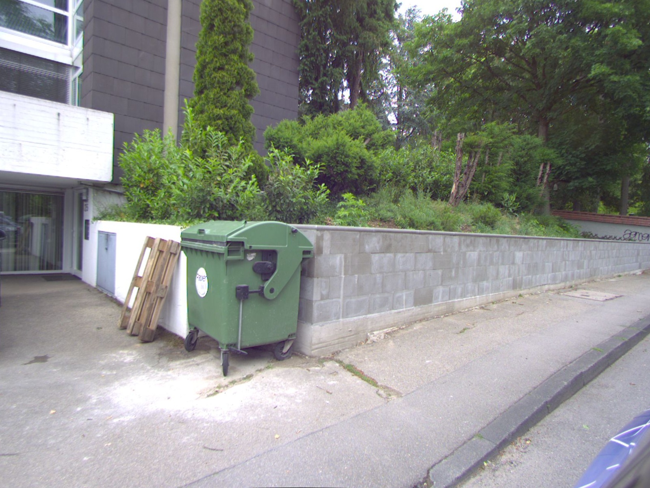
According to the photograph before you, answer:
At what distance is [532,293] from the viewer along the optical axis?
8.78 metres

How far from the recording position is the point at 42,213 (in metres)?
9.62

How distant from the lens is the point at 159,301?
4861 mm

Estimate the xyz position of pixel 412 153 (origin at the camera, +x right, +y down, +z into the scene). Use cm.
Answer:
(261, -264, 1234)

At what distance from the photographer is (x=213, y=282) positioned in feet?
13.1

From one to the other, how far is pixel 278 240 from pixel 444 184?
11435 millimetres

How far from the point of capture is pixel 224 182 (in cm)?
539

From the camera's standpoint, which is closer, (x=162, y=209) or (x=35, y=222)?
(x=162, y=209)

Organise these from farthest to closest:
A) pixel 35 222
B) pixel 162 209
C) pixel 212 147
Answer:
pixel 35 222 → pixel 162 209 → pixel 212 147

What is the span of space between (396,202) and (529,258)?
301cm

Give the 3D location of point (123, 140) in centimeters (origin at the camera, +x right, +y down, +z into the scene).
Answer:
(-431, -213, 835)

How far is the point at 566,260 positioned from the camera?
1038cm

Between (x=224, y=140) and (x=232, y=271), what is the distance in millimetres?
2547

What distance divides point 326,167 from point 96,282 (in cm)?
503

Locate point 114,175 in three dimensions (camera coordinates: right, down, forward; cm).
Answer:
(-445, -139, 823)

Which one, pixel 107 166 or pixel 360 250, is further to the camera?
pixel 107 166

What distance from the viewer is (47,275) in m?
9.04

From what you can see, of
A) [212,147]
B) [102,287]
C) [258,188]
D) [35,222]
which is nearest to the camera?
[212,147]

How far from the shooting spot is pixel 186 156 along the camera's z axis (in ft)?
17.1

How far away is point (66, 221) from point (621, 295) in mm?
13034

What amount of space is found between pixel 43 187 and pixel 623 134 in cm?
2269

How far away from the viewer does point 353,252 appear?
4875mm

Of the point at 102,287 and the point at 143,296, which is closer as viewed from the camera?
the point at 143,296
